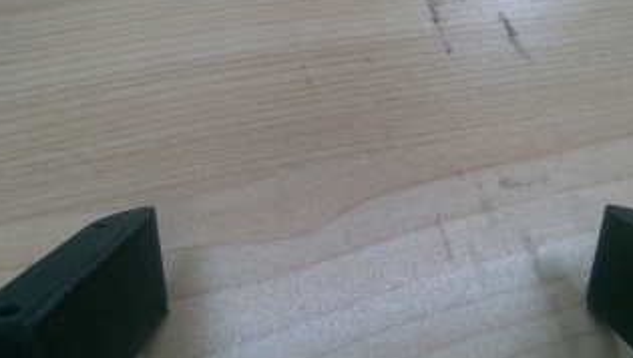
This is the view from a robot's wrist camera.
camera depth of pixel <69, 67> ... 5.2 in
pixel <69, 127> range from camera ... 4.8 in
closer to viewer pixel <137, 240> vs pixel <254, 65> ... Pixel <137, 240>
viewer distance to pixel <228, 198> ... 4.3 in
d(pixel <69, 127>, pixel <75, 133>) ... 0.1 in
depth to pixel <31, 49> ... 5.4 in
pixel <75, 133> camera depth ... 4.7 in
